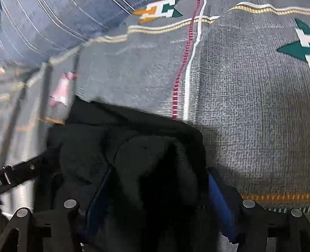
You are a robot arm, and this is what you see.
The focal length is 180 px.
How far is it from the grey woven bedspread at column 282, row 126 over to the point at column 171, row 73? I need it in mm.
approx. 119 mm

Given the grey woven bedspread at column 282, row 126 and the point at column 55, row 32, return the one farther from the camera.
the point at column 55, row 32

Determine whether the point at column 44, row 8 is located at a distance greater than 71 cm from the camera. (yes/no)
no

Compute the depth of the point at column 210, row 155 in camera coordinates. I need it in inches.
approx. 5.2 in

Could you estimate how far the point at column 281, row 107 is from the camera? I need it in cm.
approx. 11.3 cm

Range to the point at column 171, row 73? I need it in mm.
approx. 177 mm

